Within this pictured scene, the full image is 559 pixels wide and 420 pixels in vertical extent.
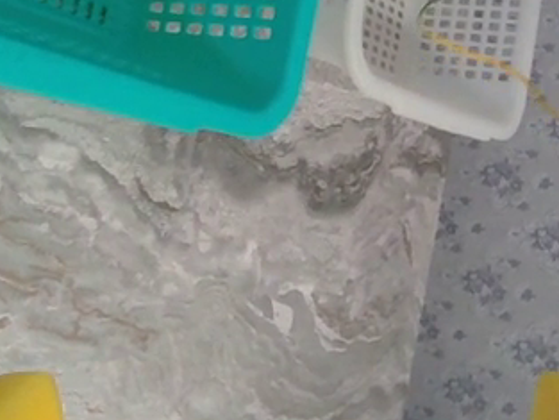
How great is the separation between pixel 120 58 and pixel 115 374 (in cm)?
18.6

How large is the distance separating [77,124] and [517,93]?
0.36 metres

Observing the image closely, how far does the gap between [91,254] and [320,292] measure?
229mm

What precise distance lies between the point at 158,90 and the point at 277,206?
9.73 inches

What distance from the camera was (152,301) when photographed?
17.14 inches

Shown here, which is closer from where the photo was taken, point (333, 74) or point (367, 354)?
point (333, 74)

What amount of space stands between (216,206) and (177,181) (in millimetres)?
41

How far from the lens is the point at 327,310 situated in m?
0.59

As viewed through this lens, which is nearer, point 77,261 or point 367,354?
point 77,261

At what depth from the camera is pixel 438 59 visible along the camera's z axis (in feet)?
1.96

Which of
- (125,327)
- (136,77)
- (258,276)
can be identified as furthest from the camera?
(258,276)

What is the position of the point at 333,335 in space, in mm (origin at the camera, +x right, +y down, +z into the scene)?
(45, 104, 597)

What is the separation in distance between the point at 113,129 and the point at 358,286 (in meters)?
0.30

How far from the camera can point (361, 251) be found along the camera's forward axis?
0.61 metres

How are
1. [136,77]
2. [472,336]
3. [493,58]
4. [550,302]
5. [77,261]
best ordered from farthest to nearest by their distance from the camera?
[472,336] > [550,302] > [493,58] > [77,261] > [136,77]

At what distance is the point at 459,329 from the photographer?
0.77 meters

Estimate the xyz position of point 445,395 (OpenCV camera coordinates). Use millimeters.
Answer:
(178, 198, 770)

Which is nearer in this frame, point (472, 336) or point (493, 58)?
point (493, 58)

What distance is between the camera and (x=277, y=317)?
53.5cm

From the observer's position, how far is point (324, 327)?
585mm

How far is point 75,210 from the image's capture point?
0.38 metres

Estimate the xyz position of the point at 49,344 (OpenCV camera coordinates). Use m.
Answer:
(-0.123, 0.071, 0.383)

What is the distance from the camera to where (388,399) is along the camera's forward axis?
691 millimetres
